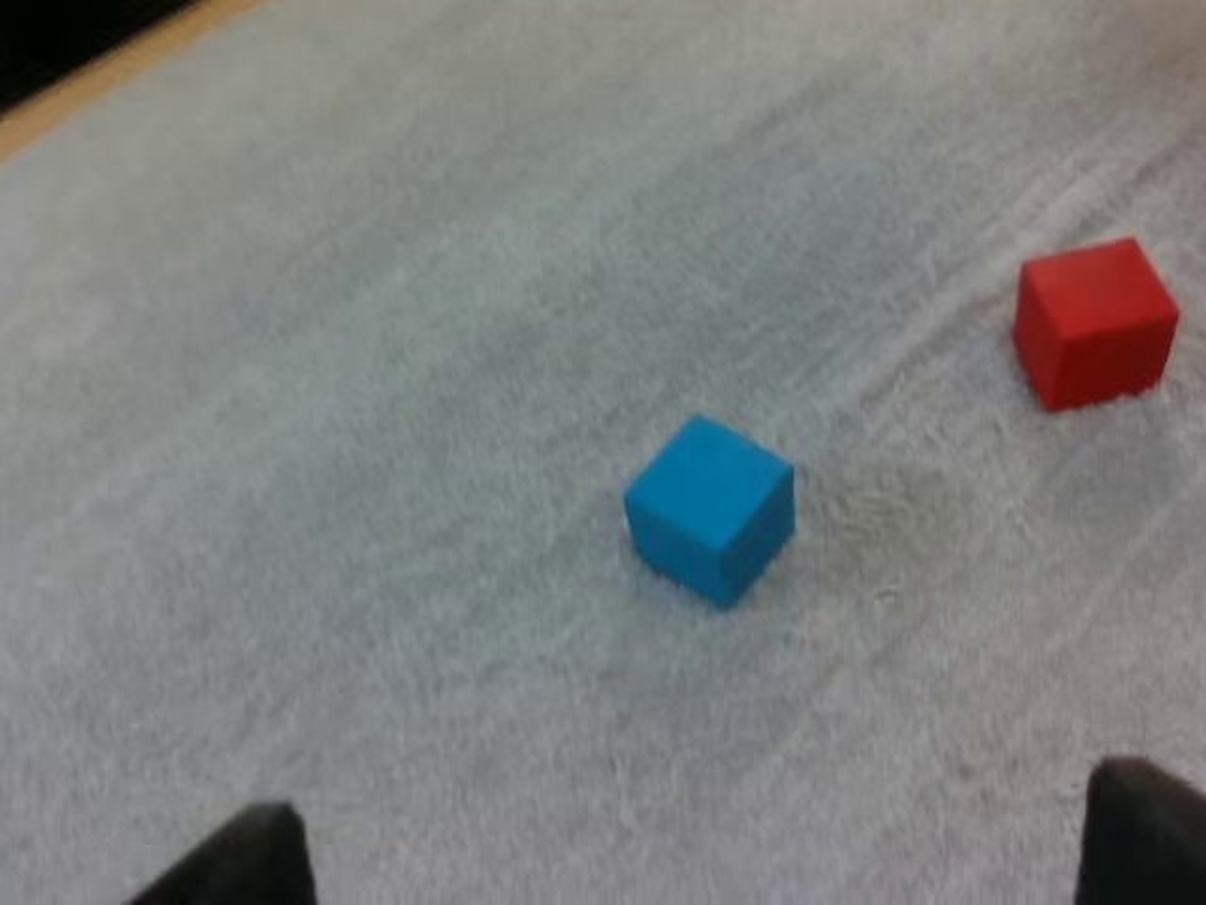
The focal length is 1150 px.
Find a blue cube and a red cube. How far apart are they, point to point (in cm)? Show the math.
Blue cube: pixel (711, 506), depth ≈ 36.4 cm
Red cube: pixel (1093, 321), depth ≈ 38.1 cm
Offset across the image ≈ 14.1 cm
Depth offset = 38.1 - 36.4 = 1.7 cm
Straight-line distance = √(offset across the image² + depth offset²) = √(14.1² + 1.7²) = 14.2 cm
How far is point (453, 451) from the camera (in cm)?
45.1
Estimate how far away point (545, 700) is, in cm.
38.7
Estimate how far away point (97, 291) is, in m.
0.53
